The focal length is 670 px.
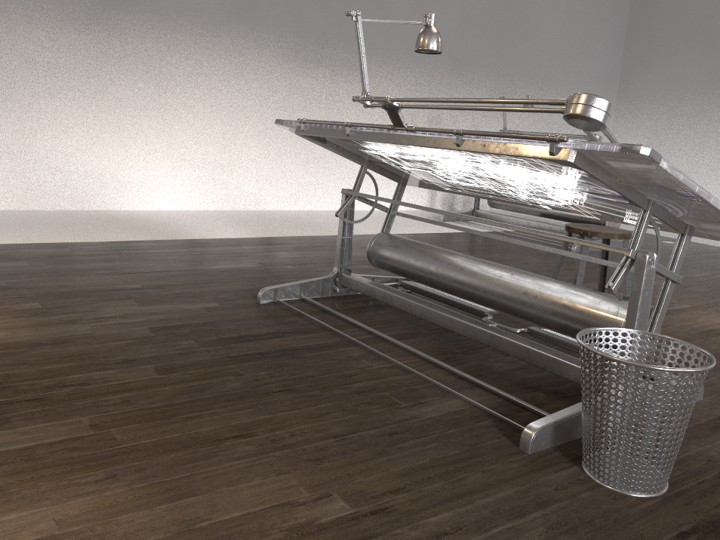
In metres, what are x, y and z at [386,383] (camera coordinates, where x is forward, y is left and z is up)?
(2.43, -0.09, -0.41)

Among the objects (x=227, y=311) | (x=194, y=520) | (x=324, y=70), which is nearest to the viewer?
(x=194, y=520)

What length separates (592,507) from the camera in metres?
1.71

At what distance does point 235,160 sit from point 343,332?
4086mm

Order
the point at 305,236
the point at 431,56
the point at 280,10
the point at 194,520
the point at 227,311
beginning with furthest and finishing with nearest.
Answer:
1. the point at 431,56
2. the point at 280,10
3. the point at 305,236
4. the point at 227,311
5. the point at 194,520

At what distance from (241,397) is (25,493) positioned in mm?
745

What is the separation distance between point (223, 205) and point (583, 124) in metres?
5.32

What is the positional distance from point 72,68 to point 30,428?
4582 mm

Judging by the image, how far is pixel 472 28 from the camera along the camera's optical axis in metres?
8.06

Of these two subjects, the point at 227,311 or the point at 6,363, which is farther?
the point at 227,311

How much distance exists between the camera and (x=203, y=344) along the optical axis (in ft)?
8.79

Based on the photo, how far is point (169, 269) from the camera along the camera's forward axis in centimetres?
390

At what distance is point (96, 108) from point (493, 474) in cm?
517

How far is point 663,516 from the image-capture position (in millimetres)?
1699

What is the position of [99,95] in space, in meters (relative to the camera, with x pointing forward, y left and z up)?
(5.79, 2.28, 1.53)

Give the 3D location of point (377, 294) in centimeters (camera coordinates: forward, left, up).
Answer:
(330, -9, -12)

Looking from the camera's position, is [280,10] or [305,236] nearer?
[305,236]

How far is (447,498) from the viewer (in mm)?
1697

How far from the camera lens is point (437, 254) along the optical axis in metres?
3.17

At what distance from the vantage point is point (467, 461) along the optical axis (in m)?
1.89

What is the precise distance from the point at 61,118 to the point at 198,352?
3970mm

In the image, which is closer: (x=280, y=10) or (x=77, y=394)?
(x=77, y=394)

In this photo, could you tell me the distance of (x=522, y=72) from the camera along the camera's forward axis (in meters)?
8.71
